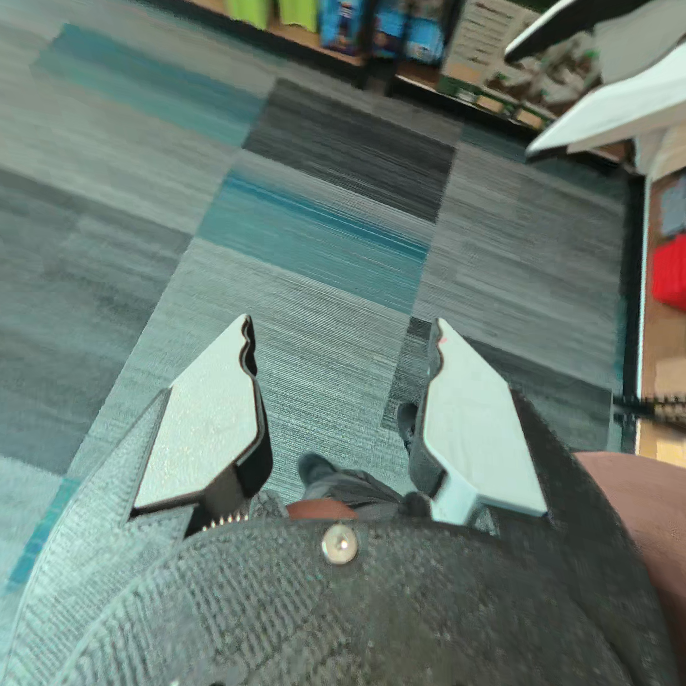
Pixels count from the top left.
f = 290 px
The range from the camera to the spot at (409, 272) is 1.22 meters.
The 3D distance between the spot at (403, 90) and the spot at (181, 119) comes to 1.04 meters.
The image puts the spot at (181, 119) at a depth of 1.24 meters.
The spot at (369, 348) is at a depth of 1.12 meters.
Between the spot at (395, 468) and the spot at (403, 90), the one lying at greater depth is the spot at (403, 90).
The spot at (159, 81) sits 1.27 meters from the camera.
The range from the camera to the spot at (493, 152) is 1.44 meters.
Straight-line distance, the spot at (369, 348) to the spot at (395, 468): 0.45 meters.
